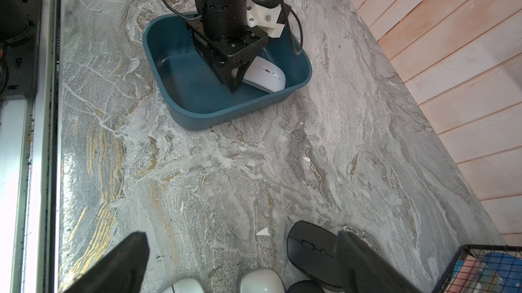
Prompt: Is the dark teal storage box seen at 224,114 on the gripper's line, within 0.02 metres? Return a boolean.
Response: False

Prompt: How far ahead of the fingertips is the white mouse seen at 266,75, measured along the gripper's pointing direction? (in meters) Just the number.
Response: 0.300

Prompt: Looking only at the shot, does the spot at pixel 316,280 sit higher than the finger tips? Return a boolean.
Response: False

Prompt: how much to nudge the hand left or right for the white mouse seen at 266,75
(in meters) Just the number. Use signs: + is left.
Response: -0.036

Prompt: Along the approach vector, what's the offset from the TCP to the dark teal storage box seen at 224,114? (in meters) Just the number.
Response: 0.178

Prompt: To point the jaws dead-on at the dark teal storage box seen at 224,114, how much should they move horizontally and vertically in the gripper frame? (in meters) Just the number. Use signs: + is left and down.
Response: (0.027, 0.022)

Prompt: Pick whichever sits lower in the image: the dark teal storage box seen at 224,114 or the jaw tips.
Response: The jaw tips

